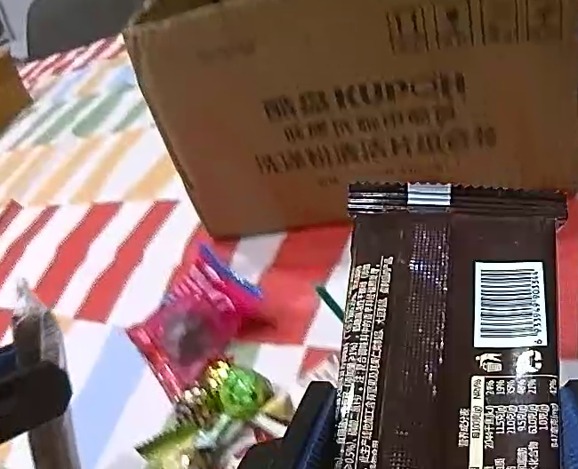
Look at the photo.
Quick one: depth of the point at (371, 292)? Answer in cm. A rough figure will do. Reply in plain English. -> The depth is 13cm.
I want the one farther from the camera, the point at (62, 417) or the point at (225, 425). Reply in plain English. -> Looks like the point at (225, 425).
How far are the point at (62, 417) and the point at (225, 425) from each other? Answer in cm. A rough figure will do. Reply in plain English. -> My estimate is 9cm.
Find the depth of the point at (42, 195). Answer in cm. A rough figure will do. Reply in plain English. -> It's about 51cm away.
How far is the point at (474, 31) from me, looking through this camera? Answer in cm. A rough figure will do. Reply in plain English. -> Depth: 23cm.
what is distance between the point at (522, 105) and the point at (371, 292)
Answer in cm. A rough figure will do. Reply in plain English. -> About 18cm apart.
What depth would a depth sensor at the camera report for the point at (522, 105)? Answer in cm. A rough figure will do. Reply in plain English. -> That's 25cm.
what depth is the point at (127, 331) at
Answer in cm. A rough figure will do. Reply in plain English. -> 30cm, roughly.
